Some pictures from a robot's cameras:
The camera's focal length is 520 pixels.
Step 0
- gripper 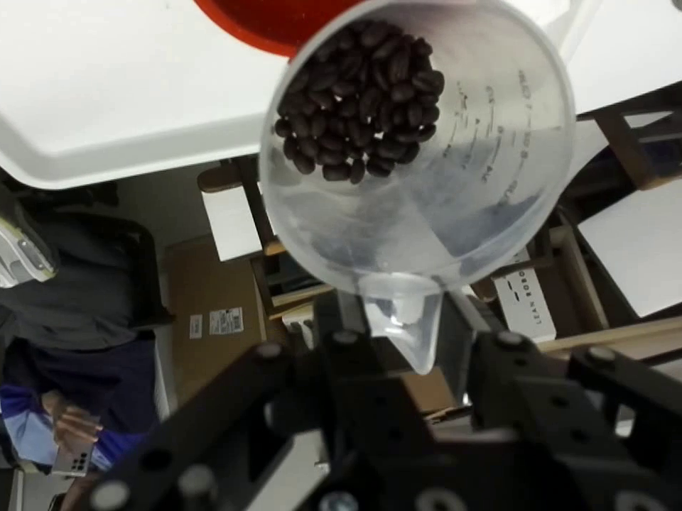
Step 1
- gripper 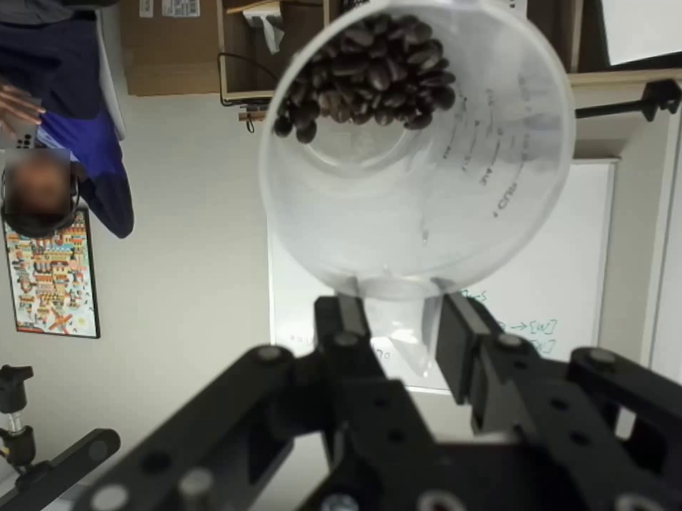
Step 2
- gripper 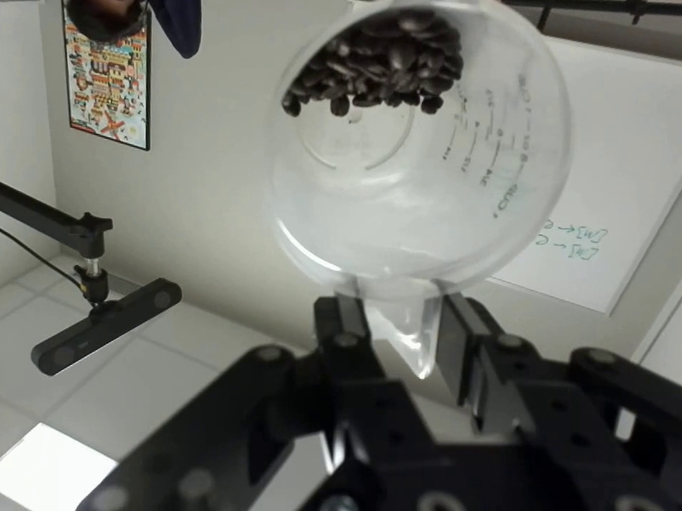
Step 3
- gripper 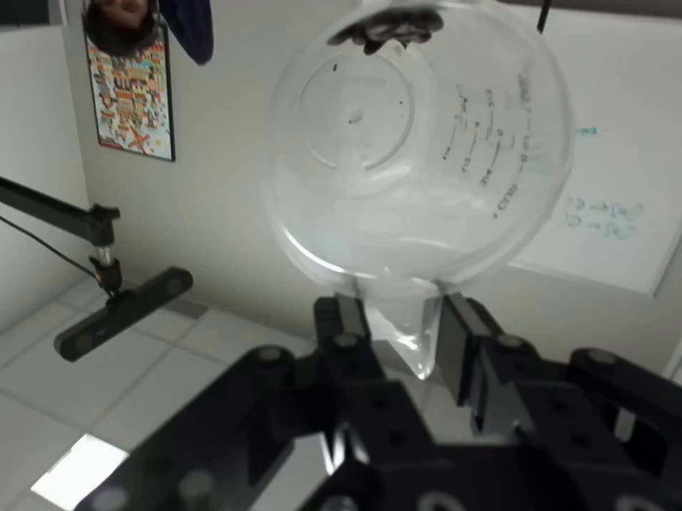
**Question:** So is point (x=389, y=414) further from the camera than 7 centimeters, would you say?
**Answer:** yes

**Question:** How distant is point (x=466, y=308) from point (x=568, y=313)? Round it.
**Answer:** 206 centimeters

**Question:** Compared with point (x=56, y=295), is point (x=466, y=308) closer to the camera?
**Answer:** yes

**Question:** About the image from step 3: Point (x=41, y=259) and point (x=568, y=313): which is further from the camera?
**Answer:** point (x=41, y=259)

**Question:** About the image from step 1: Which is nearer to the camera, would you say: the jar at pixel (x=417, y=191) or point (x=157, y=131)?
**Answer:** the jar at pixel (x=417, y=191)

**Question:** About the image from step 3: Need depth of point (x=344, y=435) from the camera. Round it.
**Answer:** 10 centimeters

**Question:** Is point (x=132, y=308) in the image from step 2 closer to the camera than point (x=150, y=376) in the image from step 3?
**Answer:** yes

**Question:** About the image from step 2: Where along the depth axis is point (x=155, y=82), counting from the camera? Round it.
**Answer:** 213 centimeters

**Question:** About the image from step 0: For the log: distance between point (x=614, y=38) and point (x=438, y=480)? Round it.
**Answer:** 51 centimeters

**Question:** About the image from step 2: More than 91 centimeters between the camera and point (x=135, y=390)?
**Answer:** yes

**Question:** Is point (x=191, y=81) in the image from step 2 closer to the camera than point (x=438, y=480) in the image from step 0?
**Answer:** no

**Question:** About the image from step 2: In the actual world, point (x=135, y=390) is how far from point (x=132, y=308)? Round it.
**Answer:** 180 centimeters

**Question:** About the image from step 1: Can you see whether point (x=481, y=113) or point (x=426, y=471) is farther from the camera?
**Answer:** point (x=481, y=113)

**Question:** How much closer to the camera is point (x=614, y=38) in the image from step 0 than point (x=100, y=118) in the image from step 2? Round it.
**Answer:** 181 centimeters

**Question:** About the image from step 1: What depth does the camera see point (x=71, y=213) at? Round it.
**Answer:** 150 centimeters

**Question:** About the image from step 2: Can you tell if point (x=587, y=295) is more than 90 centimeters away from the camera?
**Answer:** yes

